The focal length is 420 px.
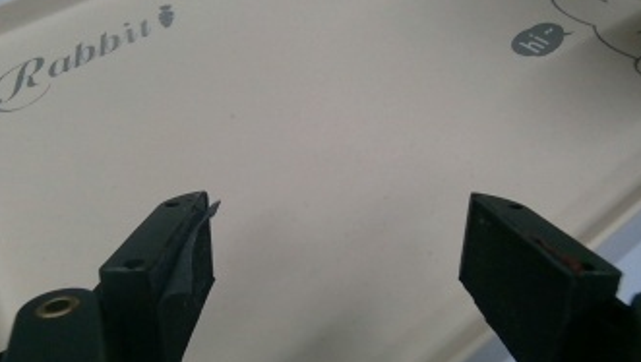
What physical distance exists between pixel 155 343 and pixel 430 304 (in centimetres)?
9.9

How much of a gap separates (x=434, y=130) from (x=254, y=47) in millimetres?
99

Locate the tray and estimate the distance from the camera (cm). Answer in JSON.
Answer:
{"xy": [295, 95], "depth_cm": 19.5}

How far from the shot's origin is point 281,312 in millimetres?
139

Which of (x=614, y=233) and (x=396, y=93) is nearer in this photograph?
(x=614, y=233)

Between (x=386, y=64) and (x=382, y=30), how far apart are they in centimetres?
2.6

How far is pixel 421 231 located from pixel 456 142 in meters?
0.046

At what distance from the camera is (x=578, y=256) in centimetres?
7.2

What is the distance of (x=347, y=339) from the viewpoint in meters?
0.134

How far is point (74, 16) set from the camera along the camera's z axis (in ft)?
0.749

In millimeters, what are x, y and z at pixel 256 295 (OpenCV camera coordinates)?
(-22, 39, 142)

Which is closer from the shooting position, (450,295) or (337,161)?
(450,295)

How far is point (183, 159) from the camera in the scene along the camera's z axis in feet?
0.572

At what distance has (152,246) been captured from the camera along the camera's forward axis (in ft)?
0.236

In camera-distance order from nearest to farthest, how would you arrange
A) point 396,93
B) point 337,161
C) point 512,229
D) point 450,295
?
point 512,229 < point 450,295 < point 337,161 < point 396,93

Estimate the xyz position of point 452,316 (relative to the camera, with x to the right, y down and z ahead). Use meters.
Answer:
(0.043, 0.045, 0.139)

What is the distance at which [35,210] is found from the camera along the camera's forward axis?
0.524 ft

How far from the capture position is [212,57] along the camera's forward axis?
0.210 meters
